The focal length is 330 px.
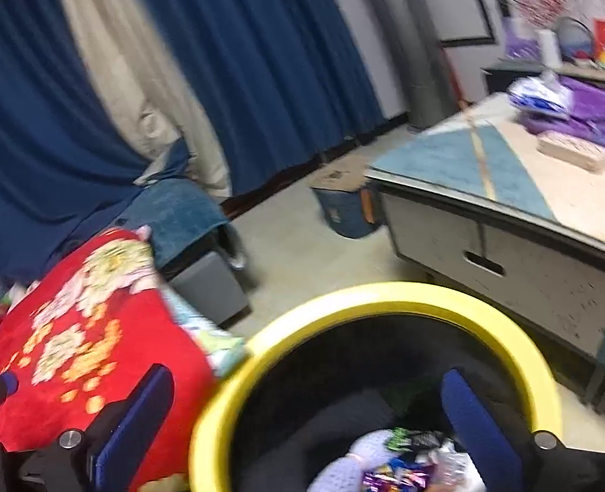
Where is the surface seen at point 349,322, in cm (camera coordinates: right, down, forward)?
(4.5, 7.2, 30.8)

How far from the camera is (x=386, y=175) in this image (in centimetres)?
72.9

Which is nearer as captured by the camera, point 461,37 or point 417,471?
point 417,471

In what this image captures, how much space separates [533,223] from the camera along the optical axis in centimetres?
41.9

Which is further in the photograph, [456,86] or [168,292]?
[456,86]

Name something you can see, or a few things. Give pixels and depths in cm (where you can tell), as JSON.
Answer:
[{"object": "red flowered blanket", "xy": [94, 355], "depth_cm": 29.0}, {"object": "low table", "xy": [553, 225], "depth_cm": 39.3}, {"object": "purple cloth", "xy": [597, 122]}]

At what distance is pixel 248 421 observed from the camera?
0.266 metres

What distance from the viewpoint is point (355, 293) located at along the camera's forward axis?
308 mm

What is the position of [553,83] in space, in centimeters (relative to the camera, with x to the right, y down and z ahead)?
(58.1, -40.4, 54.5)

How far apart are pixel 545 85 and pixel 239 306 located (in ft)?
3.919

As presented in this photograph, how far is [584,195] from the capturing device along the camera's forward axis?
1.312 feet

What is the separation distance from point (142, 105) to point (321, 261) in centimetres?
122.2

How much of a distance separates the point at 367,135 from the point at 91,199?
5.966 ft

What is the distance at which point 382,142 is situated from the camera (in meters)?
2.156

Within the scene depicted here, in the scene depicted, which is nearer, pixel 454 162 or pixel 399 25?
pixel 454 162

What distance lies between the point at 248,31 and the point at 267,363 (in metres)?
1.939

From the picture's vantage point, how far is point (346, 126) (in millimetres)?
2137

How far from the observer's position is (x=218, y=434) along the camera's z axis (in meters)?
0.232
